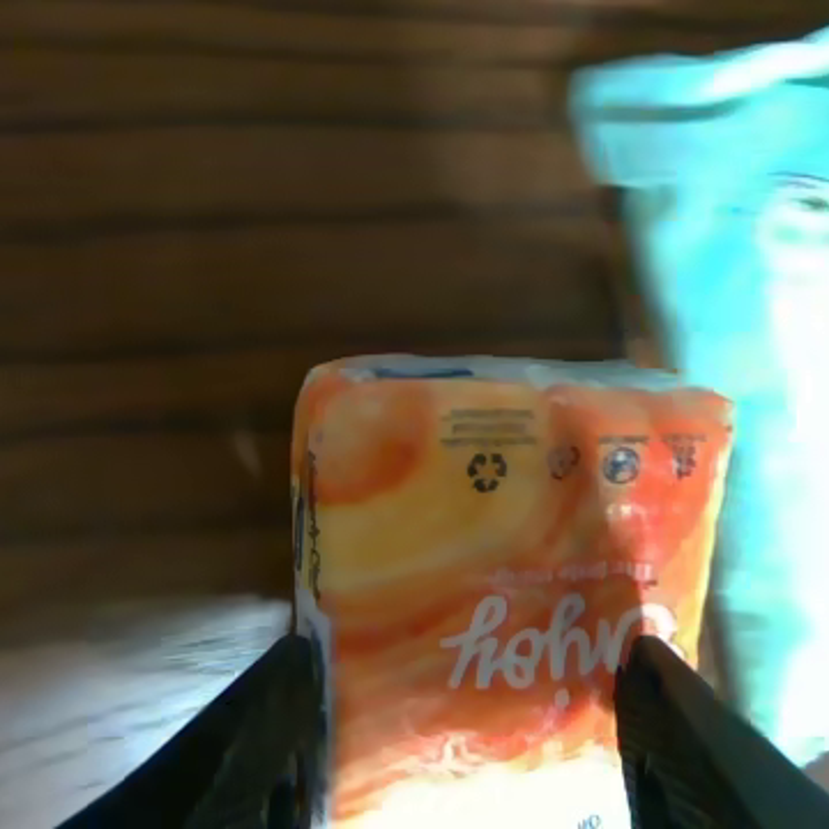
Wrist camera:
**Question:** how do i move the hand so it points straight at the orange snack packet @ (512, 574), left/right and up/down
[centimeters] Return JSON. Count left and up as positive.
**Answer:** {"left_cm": -0.7, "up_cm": 1.9}

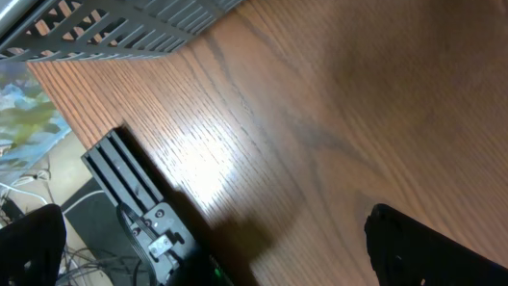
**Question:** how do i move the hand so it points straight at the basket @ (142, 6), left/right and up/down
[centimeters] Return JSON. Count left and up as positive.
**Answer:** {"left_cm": 3.8, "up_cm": 4.9}

